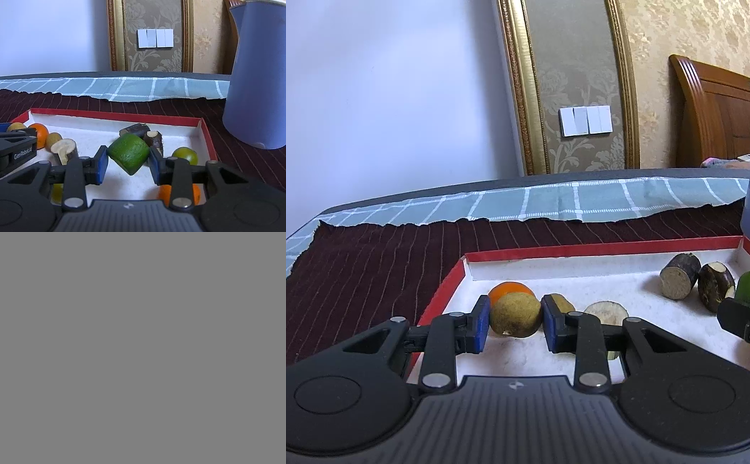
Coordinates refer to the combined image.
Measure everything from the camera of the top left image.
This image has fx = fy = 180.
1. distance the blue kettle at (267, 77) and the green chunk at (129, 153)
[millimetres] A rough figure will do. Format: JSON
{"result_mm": 226}
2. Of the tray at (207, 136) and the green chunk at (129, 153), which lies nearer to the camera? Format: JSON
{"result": "green chunk"}
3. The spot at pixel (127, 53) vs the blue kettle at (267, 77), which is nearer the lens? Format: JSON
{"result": "blue kettle at (267, 77)"}
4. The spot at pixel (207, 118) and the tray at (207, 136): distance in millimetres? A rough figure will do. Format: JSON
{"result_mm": 104}
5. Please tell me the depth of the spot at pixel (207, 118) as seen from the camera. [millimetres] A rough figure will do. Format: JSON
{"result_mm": 337}
